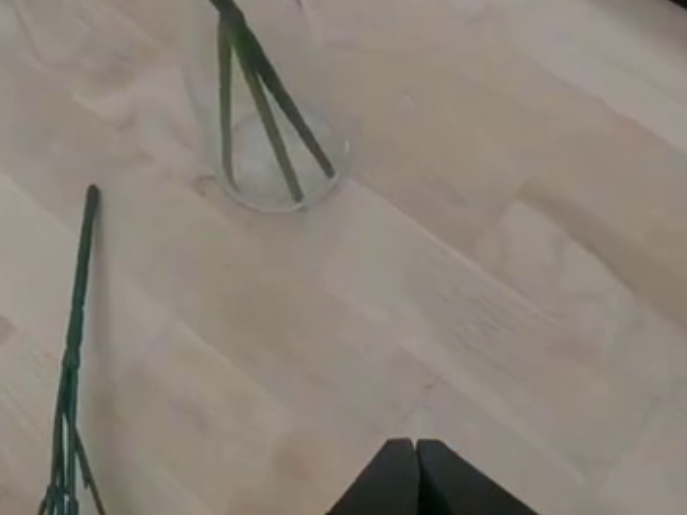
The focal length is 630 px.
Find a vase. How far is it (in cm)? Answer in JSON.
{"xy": [274, 143], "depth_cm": 27.7}
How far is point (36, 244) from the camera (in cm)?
27.0
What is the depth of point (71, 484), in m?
0.239
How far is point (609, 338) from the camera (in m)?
0.245
